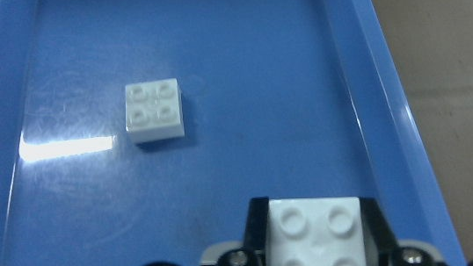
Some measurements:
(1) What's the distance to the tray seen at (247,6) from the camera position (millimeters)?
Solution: 323 mm
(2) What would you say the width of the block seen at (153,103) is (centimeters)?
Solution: 3.3 cm
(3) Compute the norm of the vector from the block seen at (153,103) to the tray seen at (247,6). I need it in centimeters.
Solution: 11.2 cm
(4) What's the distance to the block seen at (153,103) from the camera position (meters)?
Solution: 0.254 m
